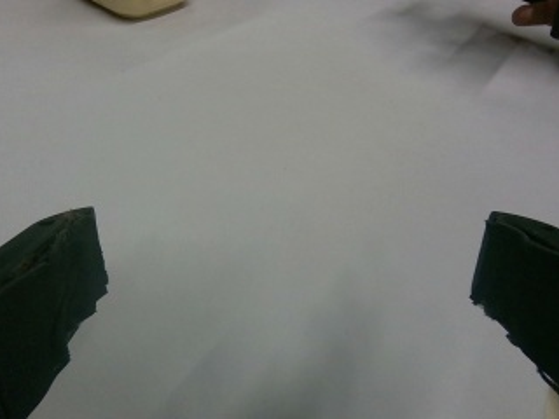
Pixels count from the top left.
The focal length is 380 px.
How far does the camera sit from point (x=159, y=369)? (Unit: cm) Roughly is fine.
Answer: 13 centimeters.
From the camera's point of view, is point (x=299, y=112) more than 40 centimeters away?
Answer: No.
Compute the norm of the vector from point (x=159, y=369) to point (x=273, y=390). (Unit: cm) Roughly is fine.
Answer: 4 centimeters.
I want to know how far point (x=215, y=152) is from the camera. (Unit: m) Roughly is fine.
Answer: 0.20 meters.
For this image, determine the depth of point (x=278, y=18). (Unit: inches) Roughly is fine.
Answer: 13 inches.
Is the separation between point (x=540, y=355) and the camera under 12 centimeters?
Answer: Yes.
